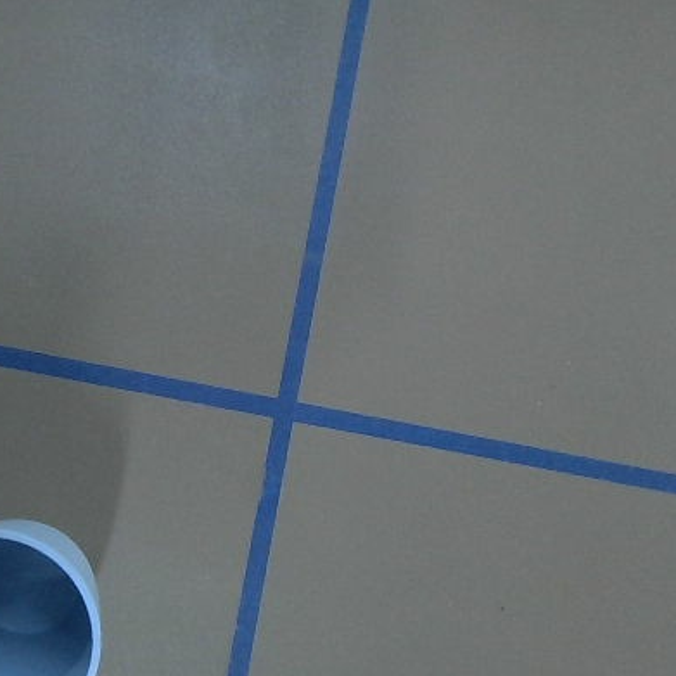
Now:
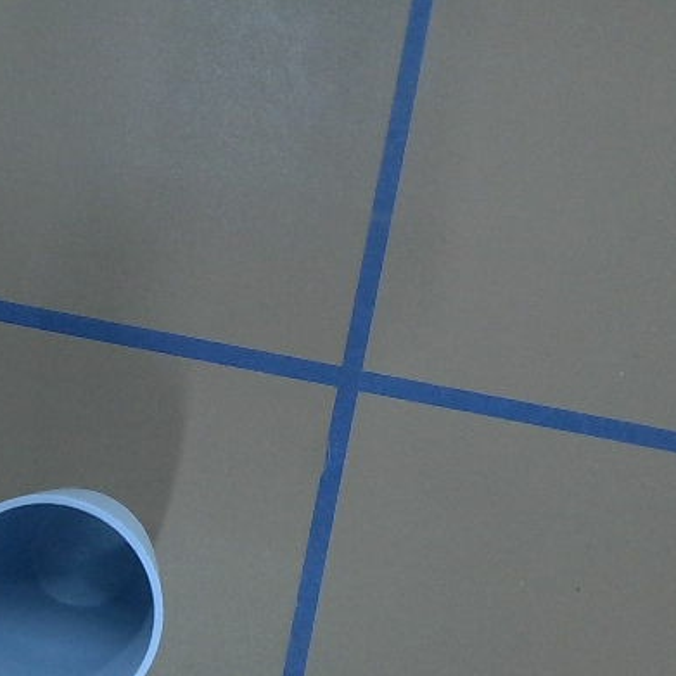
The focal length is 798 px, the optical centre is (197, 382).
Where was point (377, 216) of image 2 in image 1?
[310, 256]
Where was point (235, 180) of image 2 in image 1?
[175, 221]
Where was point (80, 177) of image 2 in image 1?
[25, 216]
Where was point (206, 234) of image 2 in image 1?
[147, 272]
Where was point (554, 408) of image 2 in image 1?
[477, 437]
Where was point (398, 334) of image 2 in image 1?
[330, 367]
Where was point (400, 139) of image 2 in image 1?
[331, 182]
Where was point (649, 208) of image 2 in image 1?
[562, 248]
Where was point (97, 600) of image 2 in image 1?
[42, 628]
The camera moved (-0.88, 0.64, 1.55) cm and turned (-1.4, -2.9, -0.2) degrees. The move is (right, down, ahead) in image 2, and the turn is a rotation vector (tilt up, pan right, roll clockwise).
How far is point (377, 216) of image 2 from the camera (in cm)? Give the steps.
Same point in image 1: (310, 256)
Lens distortion: small
Without the rotation = (310, 256) rotated by (1.4, 2.9, 0.2) degrees = (353, 235)
Shift in x = 353 - 377 = -24 px
Pixels from centre = 353 - 197 = 156 px
Depth = (focal length × move right - pixels from centre × move ahead) / shift = (798 × (-0.88) - 156 × 1.55) / (-24) = (-702.24 - 241.8) / (-24) = -944.04 / (-24) = 39.3 cm
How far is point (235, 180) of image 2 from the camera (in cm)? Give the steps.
Same point in image 1: (175, 221)
Lens distortion: small
Without the rotation = (175, 221) rotated by (1.4, 2.9, 0.2) degrees = (216, 201)
Shift in y = 201 - 180 = 21 px
Pixels from centre = 201 - 382 = -181 px
Depth = (focal length × move down - pixels from centre × move ahead) / shift = (798 × 0.64 - (-181) × 1.55) / 21 = (510.72 - (-280.55)) / 21 = 791.27 / 21 = 37.7 cm
